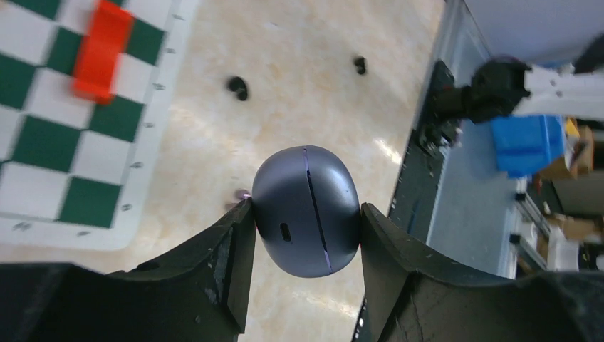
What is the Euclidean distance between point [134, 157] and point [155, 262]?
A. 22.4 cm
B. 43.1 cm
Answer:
A
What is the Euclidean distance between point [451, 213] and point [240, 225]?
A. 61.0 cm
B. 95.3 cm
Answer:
A
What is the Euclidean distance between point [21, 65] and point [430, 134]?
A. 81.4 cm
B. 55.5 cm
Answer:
B
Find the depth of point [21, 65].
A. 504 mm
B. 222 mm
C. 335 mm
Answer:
B
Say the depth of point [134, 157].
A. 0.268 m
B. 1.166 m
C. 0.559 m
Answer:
A
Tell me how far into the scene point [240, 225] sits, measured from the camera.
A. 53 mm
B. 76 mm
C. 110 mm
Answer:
C
